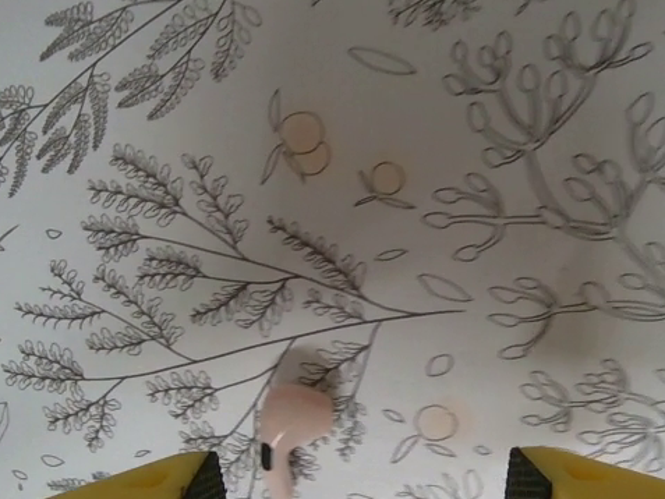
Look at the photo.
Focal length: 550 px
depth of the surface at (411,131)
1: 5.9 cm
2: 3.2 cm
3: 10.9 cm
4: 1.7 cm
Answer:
3
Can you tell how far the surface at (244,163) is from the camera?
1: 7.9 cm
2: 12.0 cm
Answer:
2
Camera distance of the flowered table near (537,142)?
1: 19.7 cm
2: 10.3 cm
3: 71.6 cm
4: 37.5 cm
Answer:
2
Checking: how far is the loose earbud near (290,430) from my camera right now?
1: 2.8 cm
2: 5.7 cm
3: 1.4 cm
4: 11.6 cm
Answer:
4
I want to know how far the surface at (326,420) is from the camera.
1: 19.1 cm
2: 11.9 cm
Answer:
2
